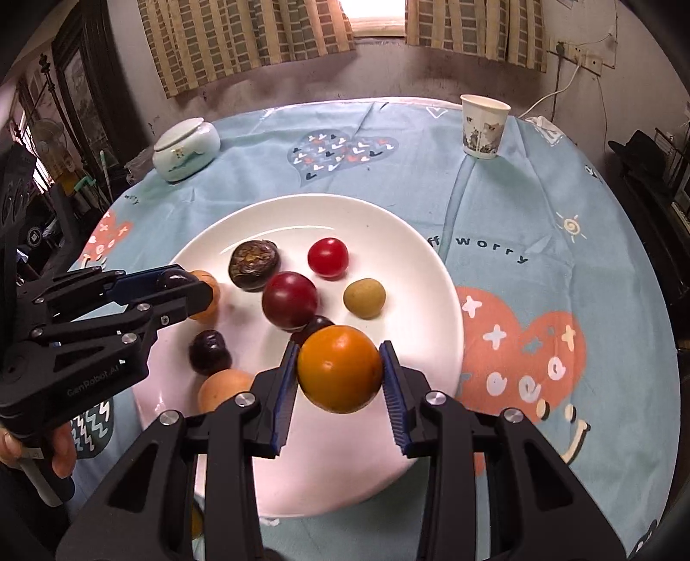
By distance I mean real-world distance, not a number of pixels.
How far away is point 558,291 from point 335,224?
0.211 meters

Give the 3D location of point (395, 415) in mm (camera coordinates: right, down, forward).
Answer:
(19, 46, 82)

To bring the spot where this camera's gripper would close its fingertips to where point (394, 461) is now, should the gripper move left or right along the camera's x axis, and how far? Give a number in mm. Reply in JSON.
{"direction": "right", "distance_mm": 27}

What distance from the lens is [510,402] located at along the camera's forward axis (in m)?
0.141

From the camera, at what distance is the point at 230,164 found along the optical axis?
381mm

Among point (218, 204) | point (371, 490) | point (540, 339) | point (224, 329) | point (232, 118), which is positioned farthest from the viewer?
point (232, 118)

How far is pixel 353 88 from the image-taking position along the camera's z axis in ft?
2.649

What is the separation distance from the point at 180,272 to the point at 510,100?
1.098 metres

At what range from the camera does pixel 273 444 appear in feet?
0.200

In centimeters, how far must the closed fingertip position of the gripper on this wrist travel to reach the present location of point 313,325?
4.3

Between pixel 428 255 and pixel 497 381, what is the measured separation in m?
0.103

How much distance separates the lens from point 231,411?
0.067 meters

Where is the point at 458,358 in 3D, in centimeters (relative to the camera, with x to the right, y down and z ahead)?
(6.6, 4.3, 13.5)

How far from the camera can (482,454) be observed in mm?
123

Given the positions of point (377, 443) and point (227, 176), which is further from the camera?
point (227, 176)

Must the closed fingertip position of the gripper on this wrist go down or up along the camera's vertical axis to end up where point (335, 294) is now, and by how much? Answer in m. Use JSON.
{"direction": "up", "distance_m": 0.028}

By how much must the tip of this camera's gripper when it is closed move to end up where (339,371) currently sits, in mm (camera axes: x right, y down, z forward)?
(-2, -2, -30)

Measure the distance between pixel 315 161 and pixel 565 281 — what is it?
33.7 cm

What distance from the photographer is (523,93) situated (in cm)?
59.9

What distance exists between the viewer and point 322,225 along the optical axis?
233mm

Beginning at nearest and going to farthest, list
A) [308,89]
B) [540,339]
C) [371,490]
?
[371,490] → [540,339] → [308,89]

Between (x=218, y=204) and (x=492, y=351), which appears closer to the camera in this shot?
(x=492, y=351)

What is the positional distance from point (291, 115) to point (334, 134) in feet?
0.529

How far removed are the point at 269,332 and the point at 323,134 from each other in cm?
34.1

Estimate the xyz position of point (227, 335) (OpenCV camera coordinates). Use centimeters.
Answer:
(-9.2, 4.3, 19.8)

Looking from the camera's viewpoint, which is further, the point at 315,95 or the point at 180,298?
the point at 315,95

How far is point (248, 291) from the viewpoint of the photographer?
0.219m
